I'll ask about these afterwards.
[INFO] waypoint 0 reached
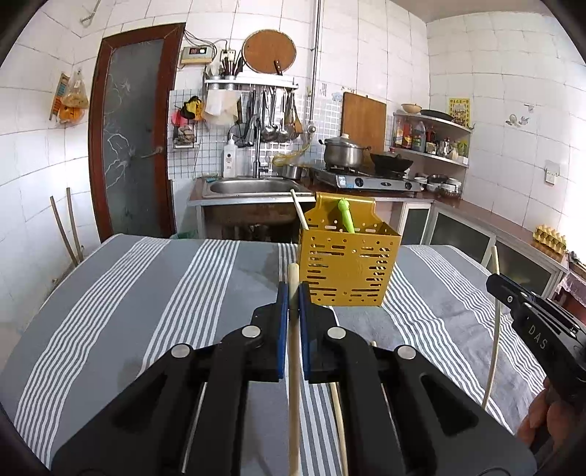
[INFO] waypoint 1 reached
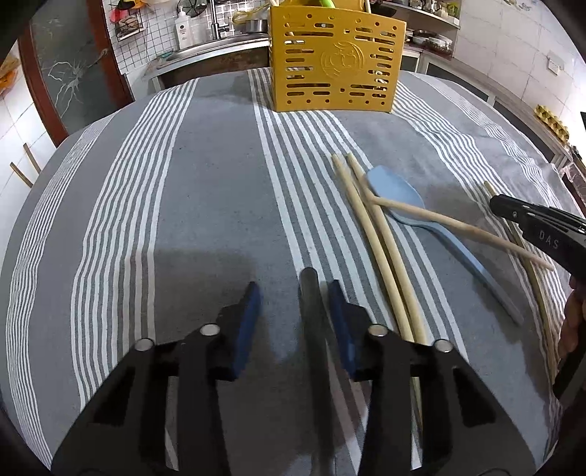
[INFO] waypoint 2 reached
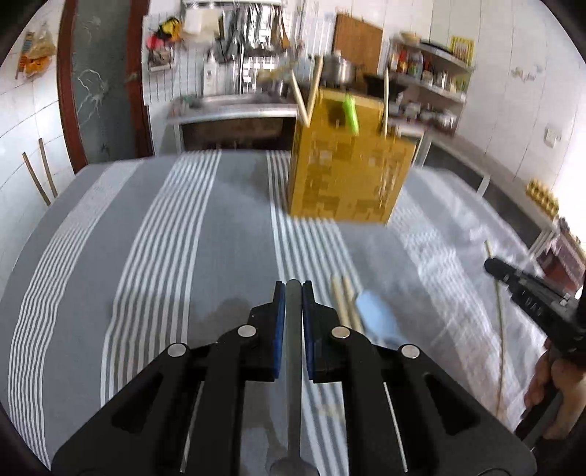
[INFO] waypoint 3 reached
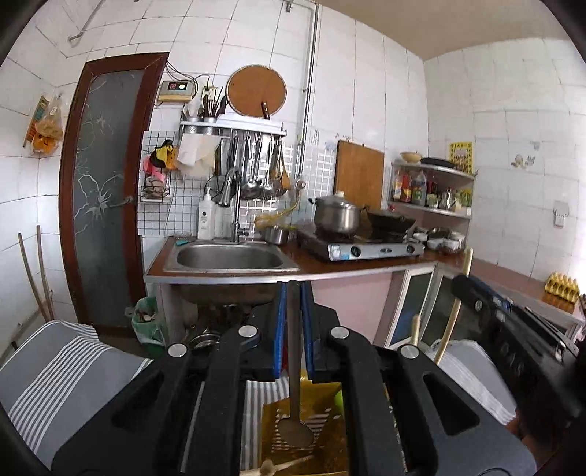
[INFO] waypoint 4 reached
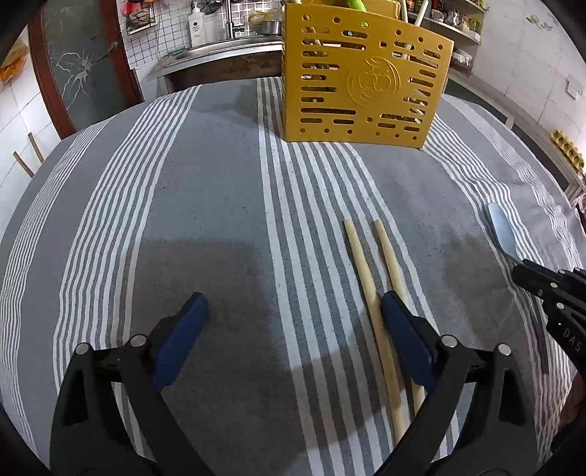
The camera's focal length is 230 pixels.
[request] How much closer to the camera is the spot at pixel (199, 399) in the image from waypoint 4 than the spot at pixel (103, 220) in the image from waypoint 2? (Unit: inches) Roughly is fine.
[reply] 6
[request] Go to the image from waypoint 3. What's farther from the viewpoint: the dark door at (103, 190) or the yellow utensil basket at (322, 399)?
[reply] dark door
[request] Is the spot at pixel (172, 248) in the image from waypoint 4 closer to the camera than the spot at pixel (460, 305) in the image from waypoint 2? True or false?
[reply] True
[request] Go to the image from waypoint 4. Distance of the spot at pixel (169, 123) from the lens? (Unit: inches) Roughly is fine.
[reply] 9
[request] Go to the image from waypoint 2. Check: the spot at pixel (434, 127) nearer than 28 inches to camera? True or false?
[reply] False
